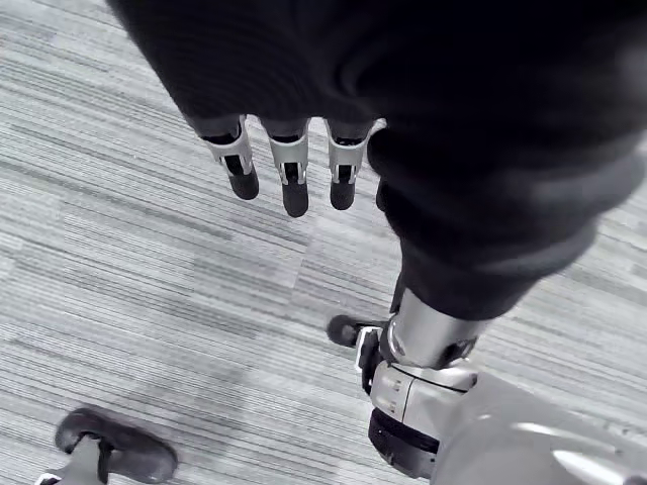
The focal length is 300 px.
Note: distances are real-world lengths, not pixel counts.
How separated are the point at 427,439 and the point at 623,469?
0.412 ft

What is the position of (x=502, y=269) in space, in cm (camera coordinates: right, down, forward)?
(4.9, 0.5, 8.8)

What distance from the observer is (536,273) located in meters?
0.092

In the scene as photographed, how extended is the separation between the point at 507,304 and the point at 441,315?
0.030 meters

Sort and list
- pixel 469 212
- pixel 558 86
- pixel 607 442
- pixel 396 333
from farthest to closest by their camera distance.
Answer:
1. pixel 396 333
2. pixel 607 442
3. pixel 469 212
4. pixel 558 86

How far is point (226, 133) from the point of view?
0.426 feet

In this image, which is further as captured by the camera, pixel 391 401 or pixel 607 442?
pixel 391 401

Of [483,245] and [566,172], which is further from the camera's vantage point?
[483,245]

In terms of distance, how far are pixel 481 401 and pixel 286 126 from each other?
0.617ft

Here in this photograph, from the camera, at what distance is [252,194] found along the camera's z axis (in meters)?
0.216

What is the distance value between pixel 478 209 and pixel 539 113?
24 mm

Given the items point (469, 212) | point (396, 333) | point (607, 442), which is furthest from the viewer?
point (396, 333)

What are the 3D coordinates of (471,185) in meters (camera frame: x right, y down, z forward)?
(0.031, -0.015, 0.069)

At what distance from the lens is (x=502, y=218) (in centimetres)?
7.2

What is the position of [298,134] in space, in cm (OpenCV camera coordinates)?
(-1.6, -5.5, 14.3)

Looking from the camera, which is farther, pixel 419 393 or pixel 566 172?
pixel 419 393

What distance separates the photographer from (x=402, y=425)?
0.800ft

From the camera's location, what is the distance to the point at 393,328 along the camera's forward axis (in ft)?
0.736

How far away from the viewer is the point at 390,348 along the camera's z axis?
237mm

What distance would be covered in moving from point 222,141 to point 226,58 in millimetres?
70

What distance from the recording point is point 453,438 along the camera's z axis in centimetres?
17.8

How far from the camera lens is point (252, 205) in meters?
0.538

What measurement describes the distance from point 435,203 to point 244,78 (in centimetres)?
5.7
